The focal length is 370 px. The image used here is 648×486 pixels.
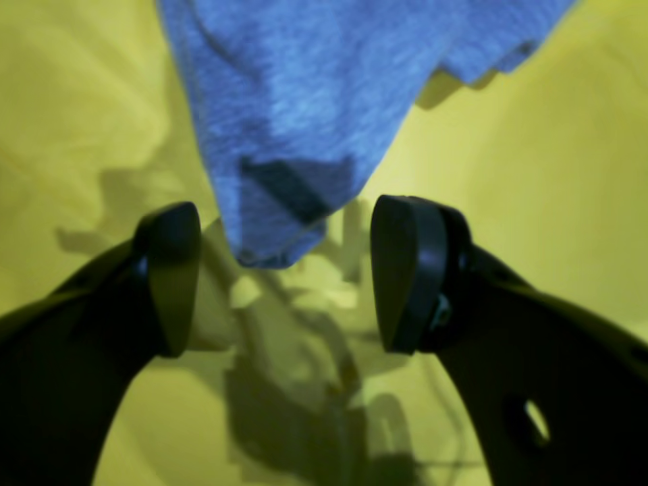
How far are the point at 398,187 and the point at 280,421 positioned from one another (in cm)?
15.8

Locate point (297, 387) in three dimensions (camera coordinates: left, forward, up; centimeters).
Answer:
(1.7, 22.2, -8.8)

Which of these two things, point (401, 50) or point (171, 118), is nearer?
point (401, 50)

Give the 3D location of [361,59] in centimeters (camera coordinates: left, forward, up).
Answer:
(-1.1, 11.2, 5.5)

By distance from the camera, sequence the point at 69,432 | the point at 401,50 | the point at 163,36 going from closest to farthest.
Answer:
the point at 69,432 → the point at 401,50 → the point at 163,36

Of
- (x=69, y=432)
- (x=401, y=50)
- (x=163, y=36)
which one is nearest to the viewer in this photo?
(x=69, y=432)

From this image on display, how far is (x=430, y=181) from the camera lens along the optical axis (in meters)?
0.196

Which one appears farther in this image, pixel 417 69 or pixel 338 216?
pixel 338 216

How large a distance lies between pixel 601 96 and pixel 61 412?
23.6 cm

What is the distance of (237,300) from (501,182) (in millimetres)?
155

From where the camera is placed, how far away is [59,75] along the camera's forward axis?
0.187m

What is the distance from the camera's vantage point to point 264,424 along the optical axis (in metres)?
0.226

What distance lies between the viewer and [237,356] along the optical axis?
0.218 m

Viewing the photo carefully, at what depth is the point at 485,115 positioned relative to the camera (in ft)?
0.611

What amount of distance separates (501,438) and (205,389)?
0.625 feet

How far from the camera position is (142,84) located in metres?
0.187

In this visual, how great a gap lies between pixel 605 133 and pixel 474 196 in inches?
2.55

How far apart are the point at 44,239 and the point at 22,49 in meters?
0.107

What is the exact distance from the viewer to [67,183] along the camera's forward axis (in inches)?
7.94

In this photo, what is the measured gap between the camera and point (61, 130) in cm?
19.5

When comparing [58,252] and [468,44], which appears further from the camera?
[58,252]

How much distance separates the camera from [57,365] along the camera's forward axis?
0.193 ft

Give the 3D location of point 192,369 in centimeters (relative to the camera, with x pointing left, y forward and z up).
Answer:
(8.2, 22.1, -7.9)
